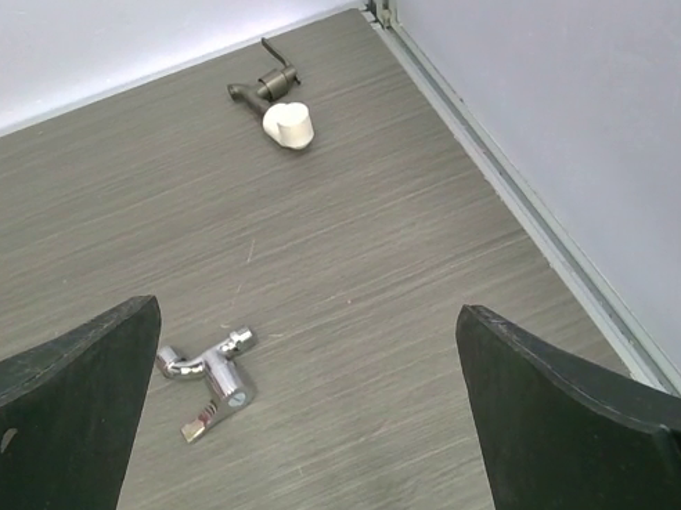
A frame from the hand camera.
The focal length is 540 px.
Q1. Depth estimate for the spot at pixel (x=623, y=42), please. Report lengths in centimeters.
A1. The z-distance from the camera to the spot at pixel (x=623, y=42) is 35.3 centimetres.

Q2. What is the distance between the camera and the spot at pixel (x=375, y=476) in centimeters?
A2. Relative to the camera, the spot at pixel (x=375, y=476) sits at a depth of 39.2 centimetres.

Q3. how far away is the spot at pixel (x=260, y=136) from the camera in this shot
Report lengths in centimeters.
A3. The distance between the lens and the spot at pixel (x=260, y=136) is 59.8 centimetres.

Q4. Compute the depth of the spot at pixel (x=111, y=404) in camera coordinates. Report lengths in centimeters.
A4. The z-distance from the camera to the spot at pixel (x=111, y=404) is 11.6 centimetres.

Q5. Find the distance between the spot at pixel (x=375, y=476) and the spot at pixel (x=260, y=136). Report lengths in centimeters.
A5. distance from the spot at pixel (x=375, y=476) to the spot at pixel (x=260, y=136) is roughly 37.5 centimetres

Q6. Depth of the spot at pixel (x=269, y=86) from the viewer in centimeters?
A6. The distance between the camera and the spot at pixel (x=269, y=86) comes out to 60.8 centimetres.

